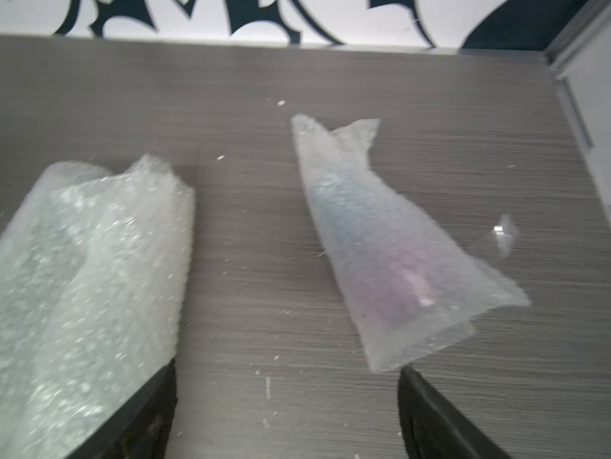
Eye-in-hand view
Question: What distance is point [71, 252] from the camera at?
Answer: ~8.2 inches

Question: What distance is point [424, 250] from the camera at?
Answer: ~7.6 inches

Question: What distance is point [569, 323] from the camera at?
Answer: ~10.5 inches

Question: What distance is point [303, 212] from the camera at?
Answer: ~11.8 inches

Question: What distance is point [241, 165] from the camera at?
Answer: ~12.7 inches

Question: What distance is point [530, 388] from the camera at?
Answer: ~9.6 inches

